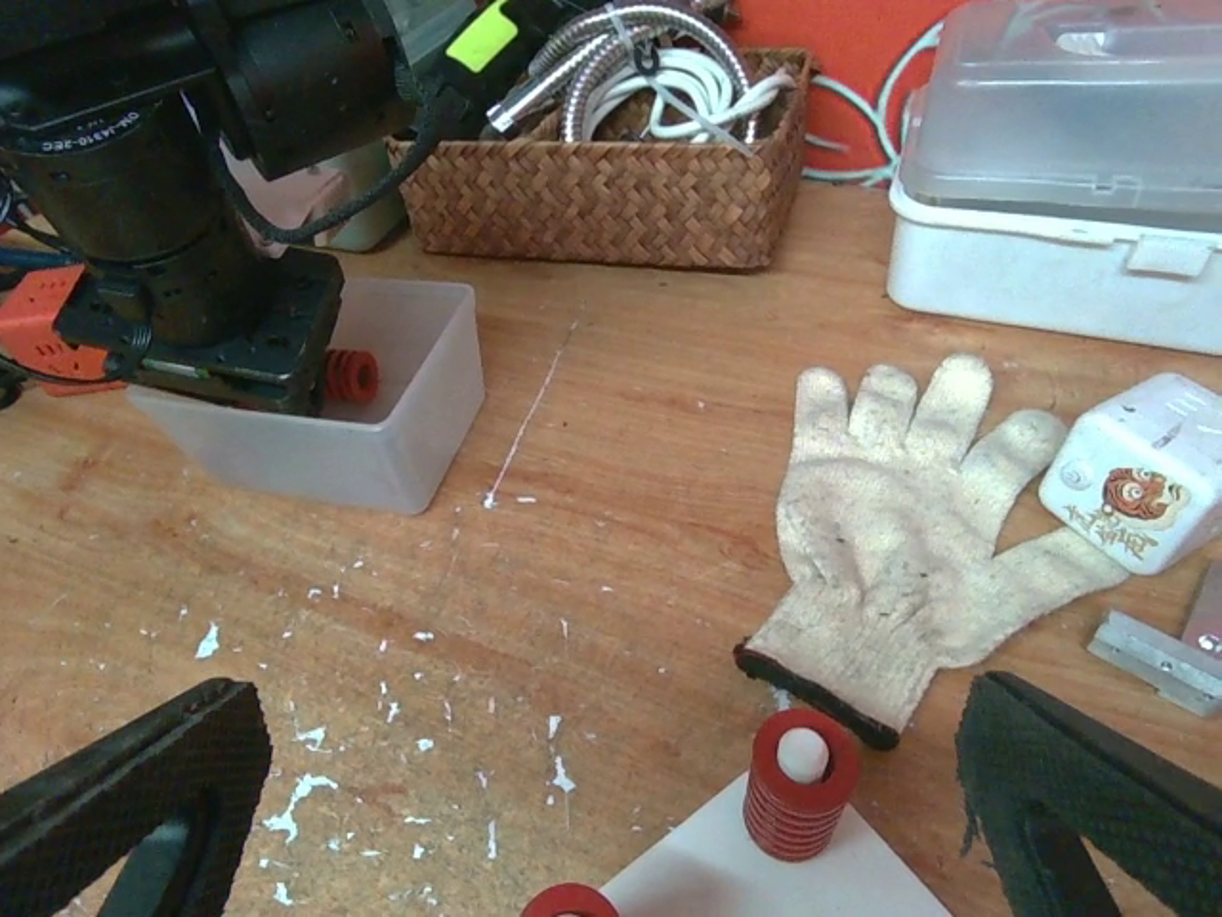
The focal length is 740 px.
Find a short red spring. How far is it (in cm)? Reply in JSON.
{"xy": [791, 816], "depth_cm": 20.9}
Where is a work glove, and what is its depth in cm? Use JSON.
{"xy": [892, 507], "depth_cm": 34.2}
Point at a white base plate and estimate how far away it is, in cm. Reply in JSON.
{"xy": [707, 870], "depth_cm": 23.9}
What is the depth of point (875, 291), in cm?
46.6
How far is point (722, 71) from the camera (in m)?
0.465
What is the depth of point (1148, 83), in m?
0.331
